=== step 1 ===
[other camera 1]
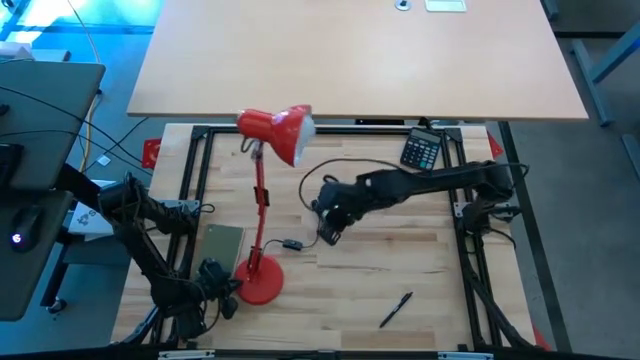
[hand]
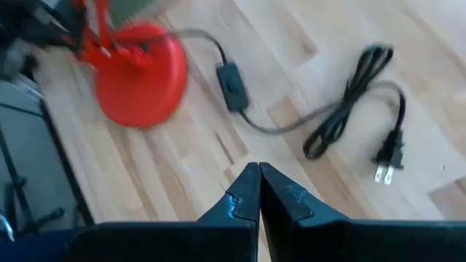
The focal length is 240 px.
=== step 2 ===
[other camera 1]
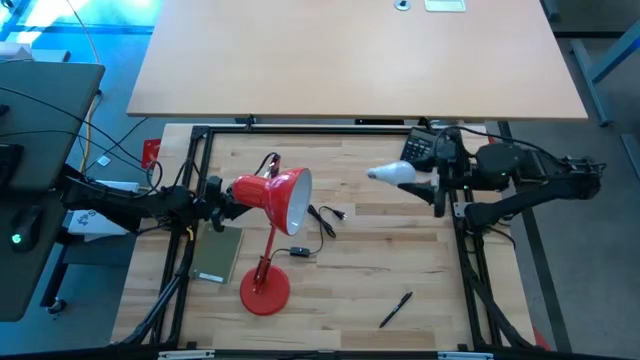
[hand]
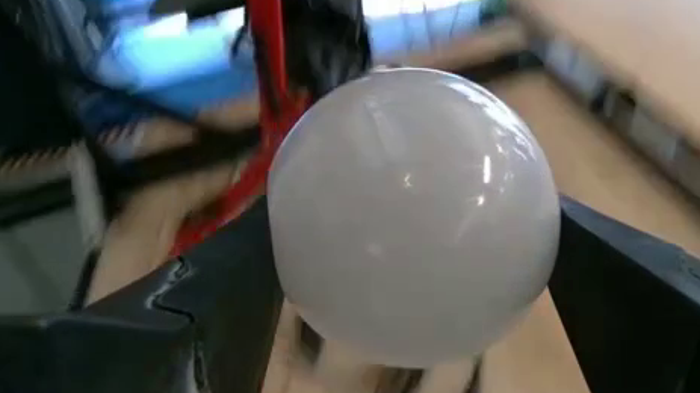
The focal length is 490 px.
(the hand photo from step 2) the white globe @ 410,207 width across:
54 mm
